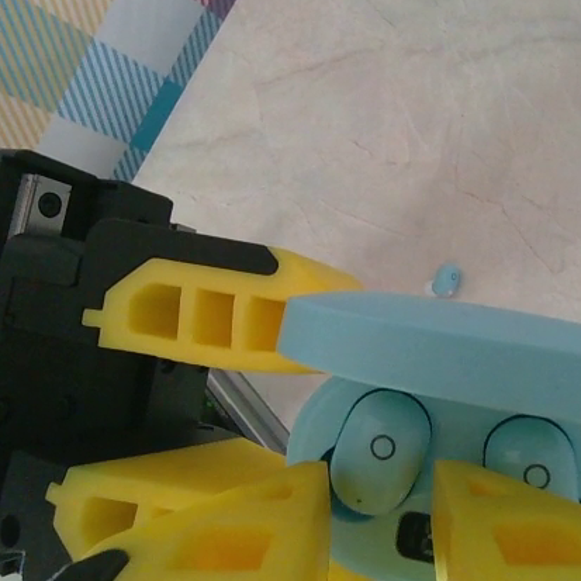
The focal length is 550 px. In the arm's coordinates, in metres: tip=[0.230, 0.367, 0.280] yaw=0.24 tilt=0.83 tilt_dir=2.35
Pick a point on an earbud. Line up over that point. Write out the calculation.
Earbud: pixel (384, 435)
Going straight down, the gripper lands at: (379, 490)
Gap right in the image ≈ 0.003 m
Gap up in the image ≈ 0.009 m
Image right, in the arm's axes = (cos(yaw), sin(yaw)) = (cos(0.24), sin(0.24)) = (0.971, 0.238)
Image up, in the arm's axes = (-sin(yaw), cos(yaw)) = (-0.238, 0.971)
Move = gap right × image right + gap up × image up = 0.003 × (0.971, 0.238) + 0.009 × (-0.238, 0.971) = (0.001, 0.009) m
Goal = tip + move = (0.230, 0.367) + (0.001, 0.009) = (0.231, 0.376) m
Length of the move = √(0.001² + 0.009²) = 0.009 m
Lined up before moving (within 0.02 m)? 0.009 < 0.02, so yes
